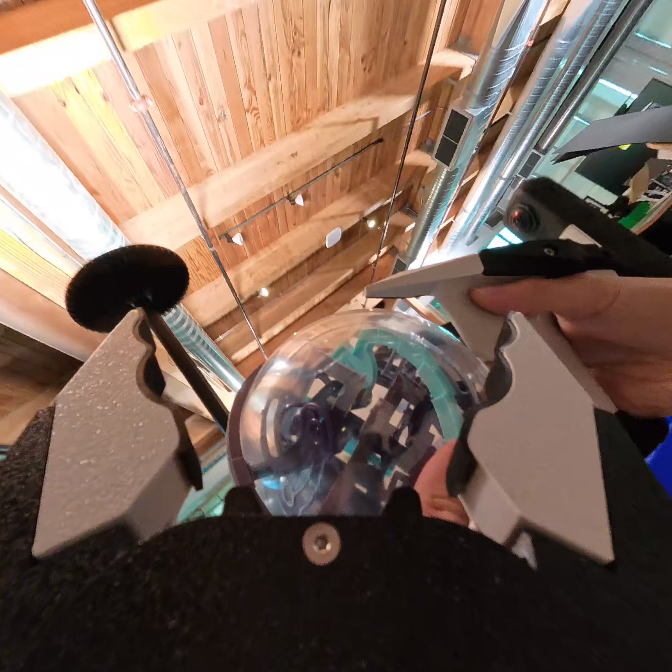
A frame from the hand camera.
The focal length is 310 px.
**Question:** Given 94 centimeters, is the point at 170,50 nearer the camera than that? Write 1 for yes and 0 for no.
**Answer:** 0

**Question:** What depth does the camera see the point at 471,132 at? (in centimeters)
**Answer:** 360.9 centimeters

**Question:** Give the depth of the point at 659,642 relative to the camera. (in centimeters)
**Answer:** 4.7 centimeters

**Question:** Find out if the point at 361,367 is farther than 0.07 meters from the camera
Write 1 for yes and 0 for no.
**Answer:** 1

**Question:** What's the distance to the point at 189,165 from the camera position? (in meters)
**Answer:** 2.501 meters

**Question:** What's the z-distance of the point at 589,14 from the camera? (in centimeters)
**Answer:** 408.0 centimeters

